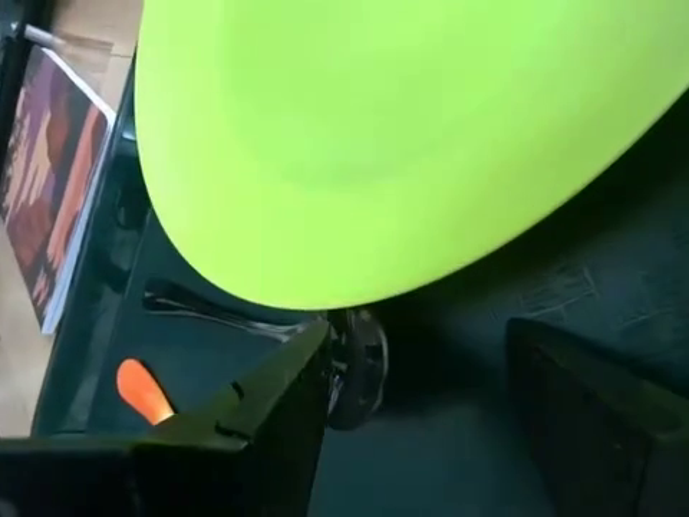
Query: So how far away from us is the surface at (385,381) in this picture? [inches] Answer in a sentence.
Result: Relative to the camera, the surface at (385,381) sits at a depth of 5.1 in.
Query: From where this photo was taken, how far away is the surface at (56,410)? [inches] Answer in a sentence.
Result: The distance between the lens and the surface at (56,410) is 10.8 in.
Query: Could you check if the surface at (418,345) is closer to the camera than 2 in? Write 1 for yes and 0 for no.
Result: 0
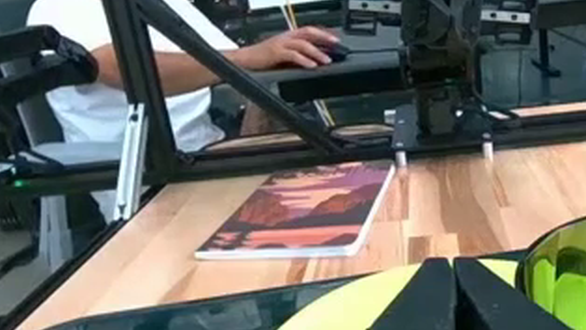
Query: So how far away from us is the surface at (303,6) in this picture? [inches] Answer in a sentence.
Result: Relative to the camera, the surface at (303,6) sits at a depth of 137.5 in.
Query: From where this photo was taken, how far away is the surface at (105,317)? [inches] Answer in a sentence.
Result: The distance between the lens and the surface at (105,317) is 18.4 in.
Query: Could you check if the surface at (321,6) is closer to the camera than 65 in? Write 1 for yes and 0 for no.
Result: 0
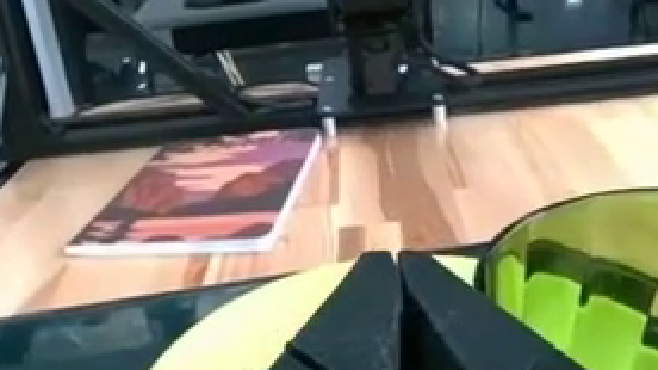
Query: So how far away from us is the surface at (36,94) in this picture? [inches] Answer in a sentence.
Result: Relative to the camera, the surface at (36,94) sits at a depth of 30.6 in.
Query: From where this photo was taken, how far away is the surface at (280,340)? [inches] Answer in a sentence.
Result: The distance between the lens and the surface at (280,340) is 16.3 in.
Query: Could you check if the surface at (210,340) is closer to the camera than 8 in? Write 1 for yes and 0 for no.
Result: 0
